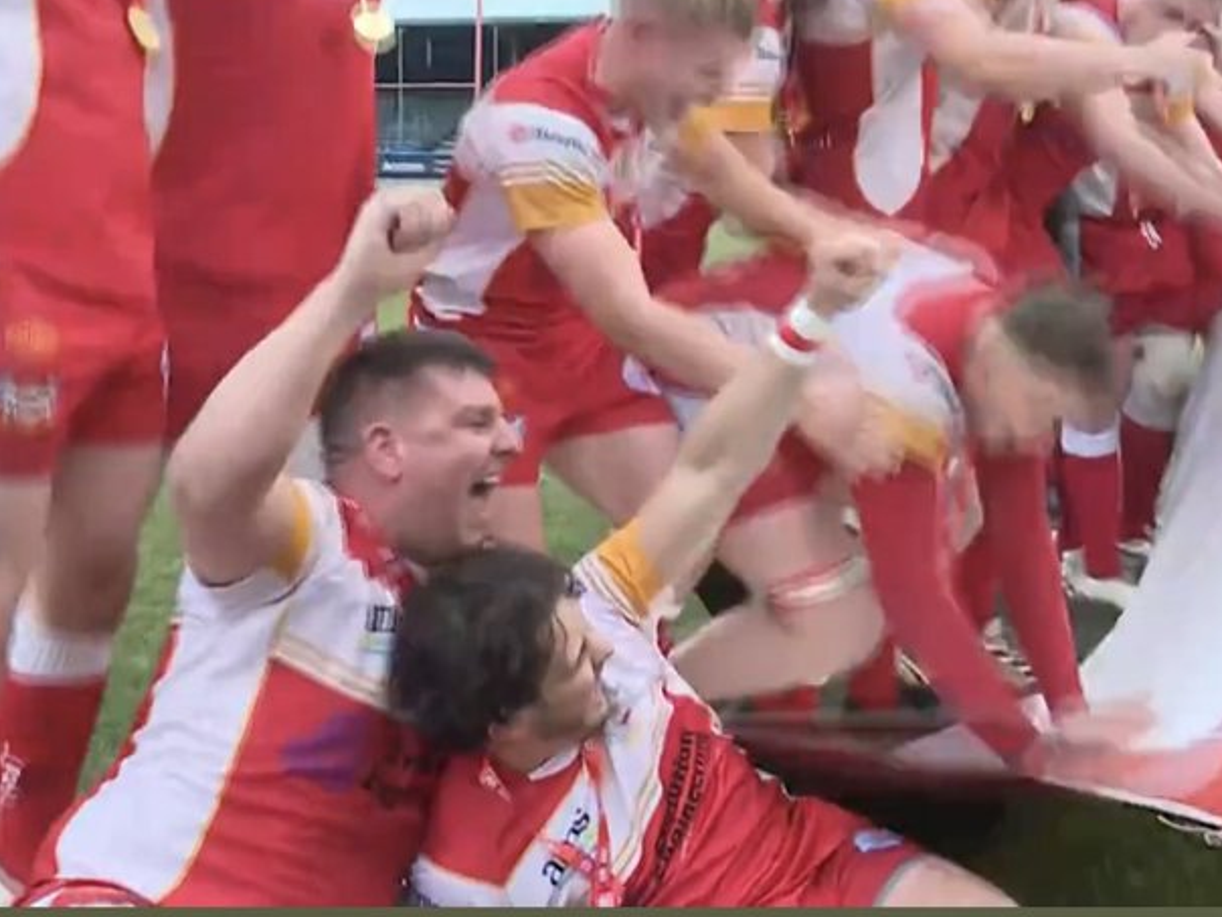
How far from the camera would you say the medal ribbon located at [599, 839] is? I need it in m. A rough figure will do. 2.5 meters
